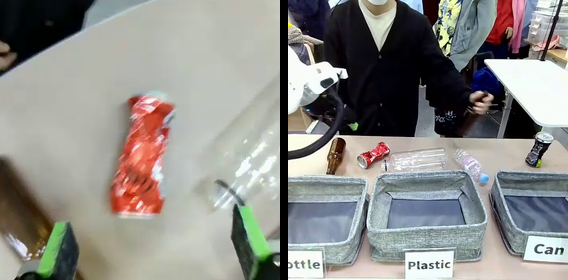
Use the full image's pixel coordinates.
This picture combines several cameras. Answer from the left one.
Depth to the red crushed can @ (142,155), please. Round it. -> 28 cm.
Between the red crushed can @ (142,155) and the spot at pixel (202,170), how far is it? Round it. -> 9 cm.
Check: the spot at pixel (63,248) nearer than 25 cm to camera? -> Yes.
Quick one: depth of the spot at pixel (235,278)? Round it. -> 31 cm.
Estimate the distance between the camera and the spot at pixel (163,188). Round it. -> 32 cm.
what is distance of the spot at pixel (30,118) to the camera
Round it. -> 31 cm.
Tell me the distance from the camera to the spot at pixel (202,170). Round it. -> 32 cm.
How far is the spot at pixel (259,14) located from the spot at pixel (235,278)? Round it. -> 36 cm.
